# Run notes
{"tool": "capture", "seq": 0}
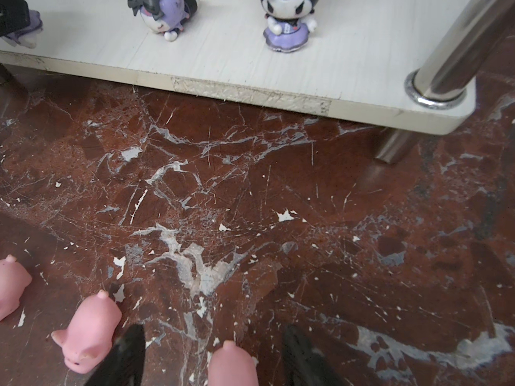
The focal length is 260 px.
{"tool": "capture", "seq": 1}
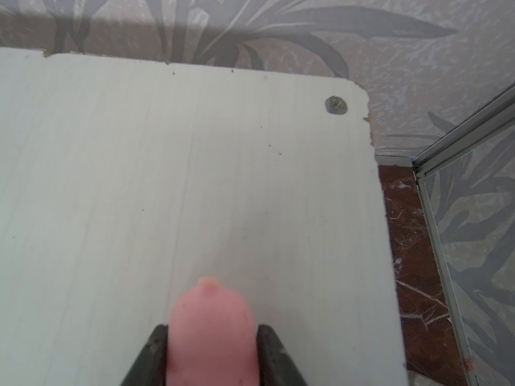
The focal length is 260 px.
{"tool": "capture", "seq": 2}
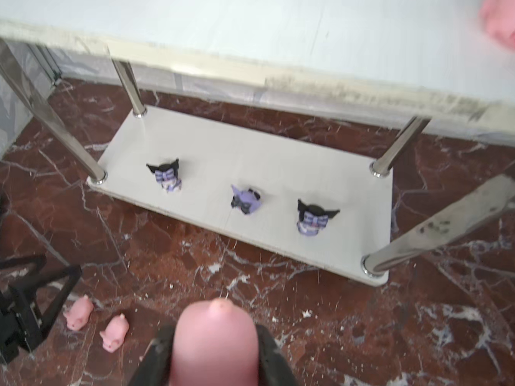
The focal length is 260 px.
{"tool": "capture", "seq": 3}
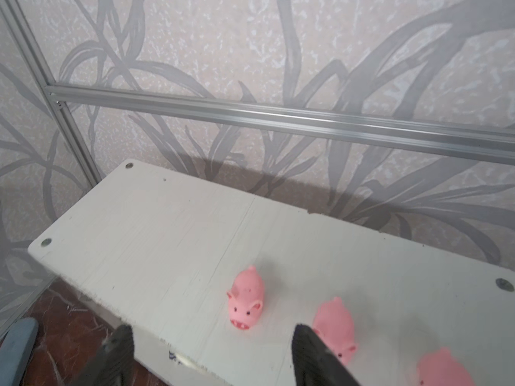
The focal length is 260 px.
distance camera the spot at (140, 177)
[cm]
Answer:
It's about 38.4 centimeters away.
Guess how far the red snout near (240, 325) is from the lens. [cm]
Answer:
Estimated at 23.1 centimeters.
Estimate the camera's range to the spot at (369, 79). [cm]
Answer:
About 39.8 centimeters.
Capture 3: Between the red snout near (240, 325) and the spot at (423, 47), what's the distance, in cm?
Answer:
approx 37.2 centimeters
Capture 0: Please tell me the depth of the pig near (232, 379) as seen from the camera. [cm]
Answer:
Roughly 15.1 centimeters from the viewpoint.
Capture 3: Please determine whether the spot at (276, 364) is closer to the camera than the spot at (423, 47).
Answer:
yes
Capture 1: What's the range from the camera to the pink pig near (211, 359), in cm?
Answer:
7.6 centimeters or so.
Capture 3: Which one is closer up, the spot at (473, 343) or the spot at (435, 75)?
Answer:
Going with the spot at (473, 343).
